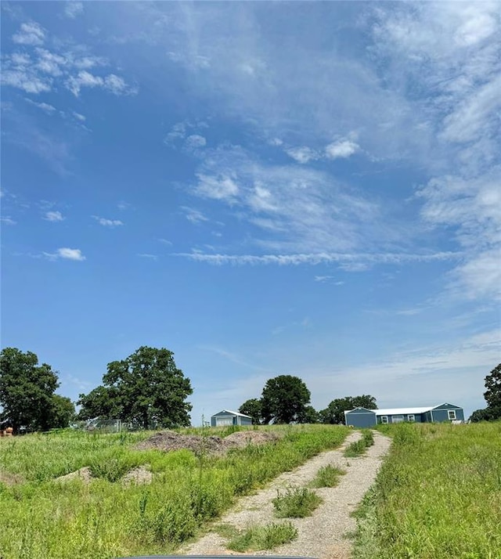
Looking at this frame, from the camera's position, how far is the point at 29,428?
2477 inches

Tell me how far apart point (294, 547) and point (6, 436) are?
35166 mm

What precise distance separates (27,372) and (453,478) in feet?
211

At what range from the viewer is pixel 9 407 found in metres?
61.3

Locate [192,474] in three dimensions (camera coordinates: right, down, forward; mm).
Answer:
(-1542, 5144, 12320)

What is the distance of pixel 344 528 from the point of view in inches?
331

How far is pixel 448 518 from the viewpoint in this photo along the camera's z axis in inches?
272

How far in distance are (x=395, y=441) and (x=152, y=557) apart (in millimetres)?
24770

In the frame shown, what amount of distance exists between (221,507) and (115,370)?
186 feet

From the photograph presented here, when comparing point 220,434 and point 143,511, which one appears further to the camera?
point 220,434

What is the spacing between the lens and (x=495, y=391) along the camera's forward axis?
7931 centimetres

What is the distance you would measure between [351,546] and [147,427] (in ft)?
182

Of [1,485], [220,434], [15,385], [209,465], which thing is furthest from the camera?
[15,385]

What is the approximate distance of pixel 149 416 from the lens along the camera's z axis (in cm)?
5978

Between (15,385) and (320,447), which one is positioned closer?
(320,447)

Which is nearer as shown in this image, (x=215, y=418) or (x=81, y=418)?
(x=81, y=418)

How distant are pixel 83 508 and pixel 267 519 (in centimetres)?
352

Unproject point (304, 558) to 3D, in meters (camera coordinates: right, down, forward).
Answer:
(0.27, 1.41, 2.35)

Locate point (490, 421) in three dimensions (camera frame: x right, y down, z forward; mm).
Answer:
(22739, 13465, 44156)

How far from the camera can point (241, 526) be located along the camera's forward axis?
28.9 feet

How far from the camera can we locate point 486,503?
25.1 feet

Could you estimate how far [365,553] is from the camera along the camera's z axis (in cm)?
642

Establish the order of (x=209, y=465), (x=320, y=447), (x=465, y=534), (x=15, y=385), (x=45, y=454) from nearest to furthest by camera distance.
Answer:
(x=465, y=534) < (x=209, y=465) < (x=45, y=454) < (x=320, y=447) < (x=15, y=385)
